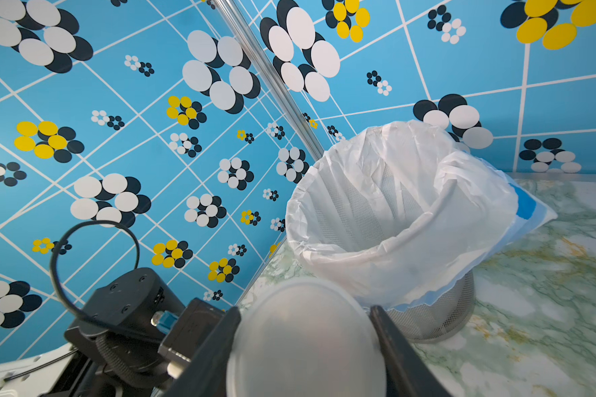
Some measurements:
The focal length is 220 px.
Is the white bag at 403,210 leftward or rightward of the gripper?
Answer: right
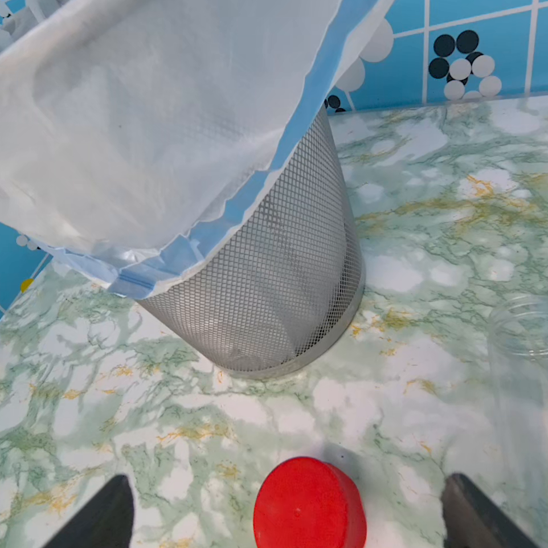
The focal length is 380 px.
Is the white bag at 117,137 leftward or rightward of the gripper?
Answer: left
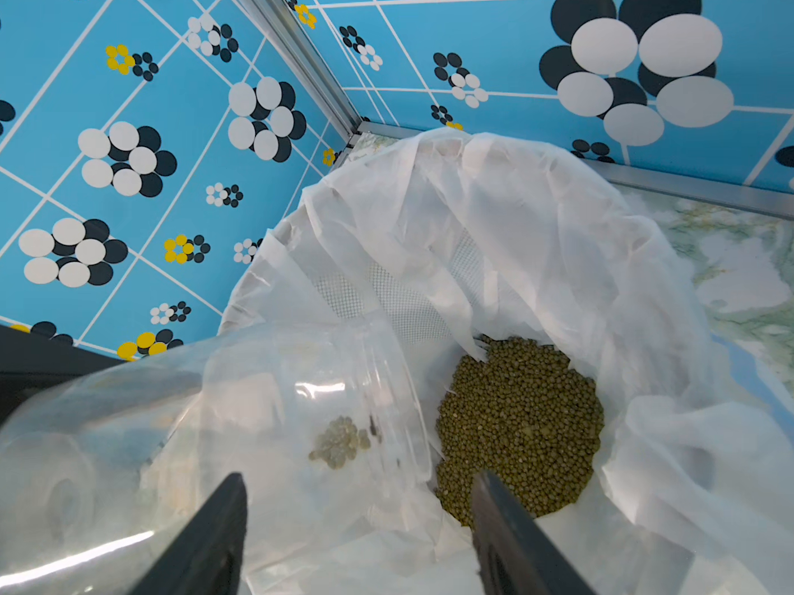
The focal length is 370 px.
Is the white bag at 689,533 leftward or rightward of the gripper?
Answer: right
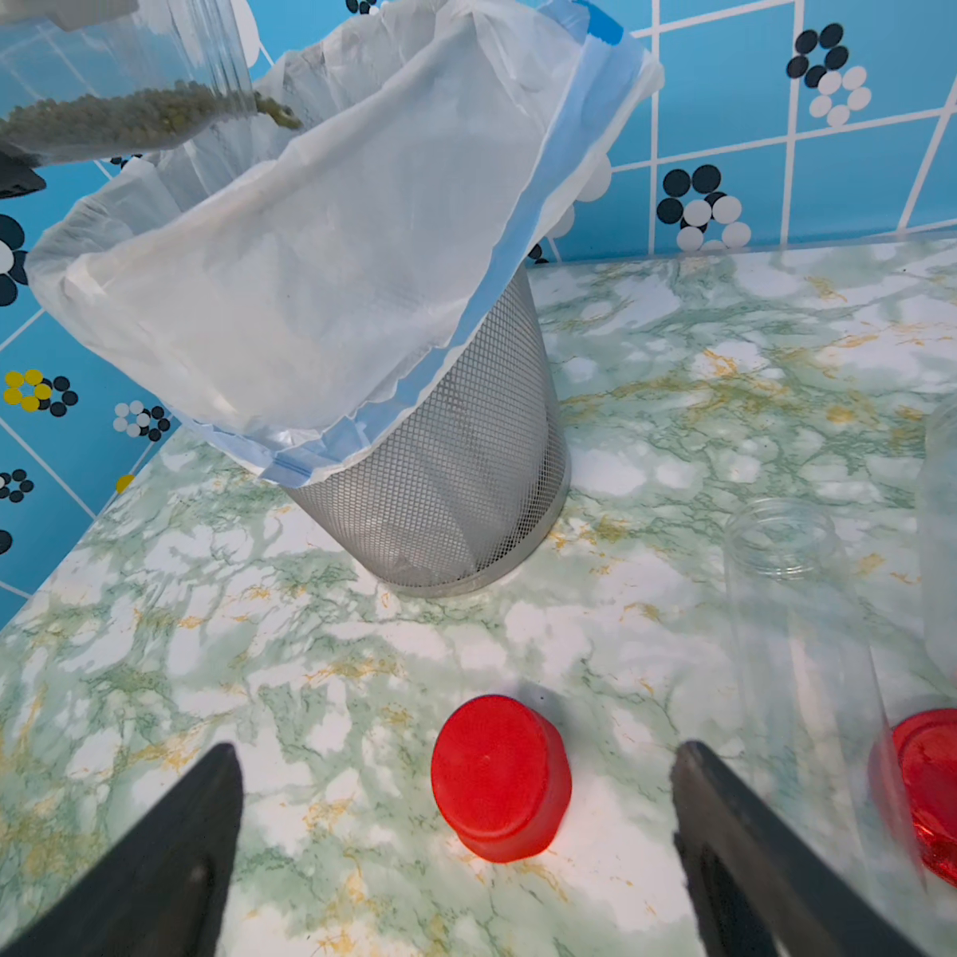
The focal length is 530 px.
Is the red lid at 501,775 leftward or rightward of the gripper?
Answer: right
